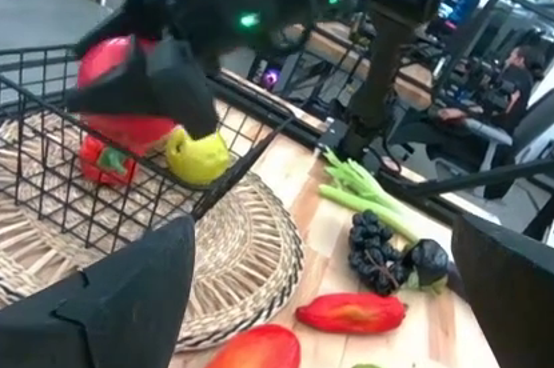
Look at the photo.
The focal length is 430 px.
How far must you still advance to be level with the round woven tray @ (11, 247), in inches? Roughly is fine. 8 inches
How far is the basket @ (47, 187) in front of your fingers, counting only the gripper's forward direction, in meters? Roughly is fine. 0.30 meters
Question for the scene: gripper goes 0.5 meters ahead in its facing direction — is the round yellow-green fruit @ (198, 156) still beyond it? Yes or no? no
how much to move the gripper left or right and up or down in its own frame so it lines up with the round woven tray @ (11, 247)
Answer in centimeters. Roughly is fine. left 24 centimeters, down 13 centimeters
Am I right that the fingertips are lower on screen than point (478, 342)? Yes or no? no
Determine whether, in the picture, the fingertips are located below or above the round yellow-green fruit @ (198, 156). below
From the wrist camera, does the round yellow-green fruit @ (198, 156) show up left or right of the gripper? left
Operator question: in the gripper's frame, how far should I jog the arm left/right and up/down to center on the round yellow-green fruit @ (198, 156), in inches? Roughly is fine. left 4 inches, down 4 inches
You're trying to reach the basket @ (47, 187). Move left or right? left
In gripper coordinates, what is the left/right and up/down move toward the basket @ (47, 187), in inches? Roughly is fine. left 10 inches, down 5 inches
